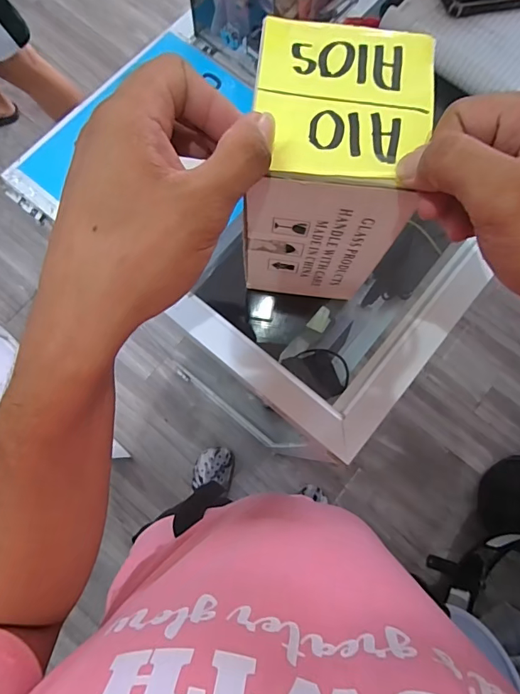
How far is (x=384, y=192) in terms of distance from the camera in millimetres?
222

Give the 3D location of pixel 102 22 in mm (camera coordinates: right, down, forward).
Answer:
(-617, -1270, 1694)

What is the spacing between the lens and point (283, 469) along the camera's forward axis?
137.6cm

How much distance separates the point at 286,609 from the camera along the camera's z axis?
0.241m

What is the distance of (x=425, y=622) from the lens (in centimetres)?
25.2

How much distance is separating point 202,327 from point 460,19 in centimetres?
40.4

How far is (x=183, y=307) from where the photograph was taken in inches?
14.91

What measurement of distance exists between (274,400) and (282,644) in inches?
7.34

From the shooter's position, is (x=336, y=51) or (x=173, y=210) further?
(x=336, y=51)

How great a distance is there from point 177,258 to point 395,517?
54.11 inches

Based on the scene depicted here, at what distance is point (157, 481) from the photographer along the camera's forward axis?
1367mm

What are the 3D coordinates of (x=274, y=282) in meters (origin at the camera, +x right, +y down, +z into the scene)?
(0.012, -0.053, 0.359)

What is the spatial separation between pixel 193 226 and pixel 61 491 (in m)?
0.161

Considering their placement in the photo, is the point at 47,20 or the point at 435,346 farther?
the point at 47,20

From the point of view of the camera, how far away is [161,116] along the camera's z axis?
182mm

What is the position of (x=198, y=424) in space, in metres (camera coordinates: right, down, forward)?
(-0.199, 0.247, 1.388)

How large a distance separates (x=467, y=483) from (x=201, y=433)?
2.796ft

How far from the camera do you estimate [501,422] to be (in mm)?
1382

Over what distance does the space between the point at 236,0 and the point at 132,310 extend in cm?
35.5

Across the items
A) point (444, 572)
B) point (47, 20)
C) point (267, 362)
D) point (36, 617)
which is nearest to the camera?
point (36, 617)

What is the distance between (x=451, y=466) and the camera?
1368 mm

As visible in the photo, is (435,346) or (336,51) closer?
(336,51)

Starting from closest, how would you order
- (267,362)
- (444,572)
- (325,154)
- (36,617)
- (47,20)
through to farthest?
(325,154), (36,617), (267,362), (444,572), (47,20)
